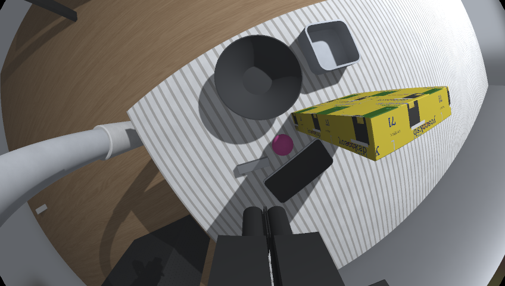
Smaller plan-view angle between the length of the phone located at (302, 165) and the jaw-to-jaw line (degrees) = 40
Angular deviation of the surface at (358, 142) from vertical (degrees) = 0
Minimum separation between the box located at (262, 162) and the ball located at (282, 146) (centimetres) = 1.9
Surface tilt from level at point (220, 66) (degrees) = 52
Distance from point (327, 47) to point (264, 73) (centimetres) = 16.0
